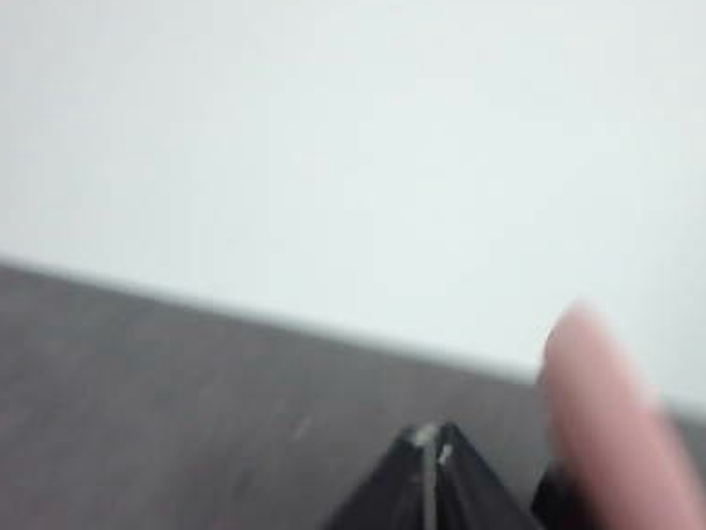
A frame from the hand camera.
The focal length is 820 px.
- The pink plate seen at <635, 509> — depth? In mm, please.
- 292mm
- left or right for the pink plate seen at <635, 509>
- Right
- you need to point at the pink plate seen at <635, 509> - up or down in your camera picture?
- Down
